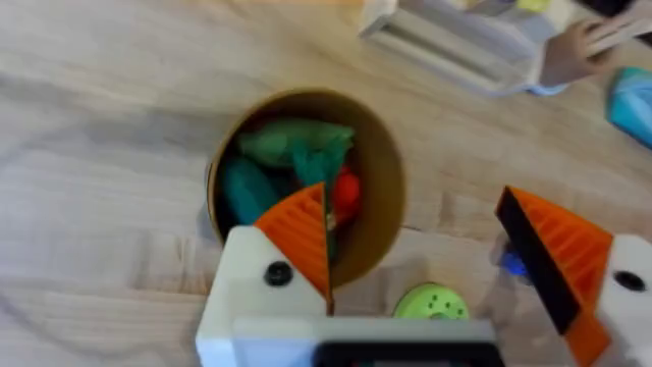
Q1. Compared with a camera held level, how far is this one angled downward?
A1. Around 68°

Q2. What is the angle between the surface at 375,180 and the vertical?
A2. Around 12°

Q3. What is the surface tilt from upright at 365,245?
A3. Around 5°

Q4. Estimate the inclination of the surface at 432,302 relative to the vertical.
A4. Around 88°

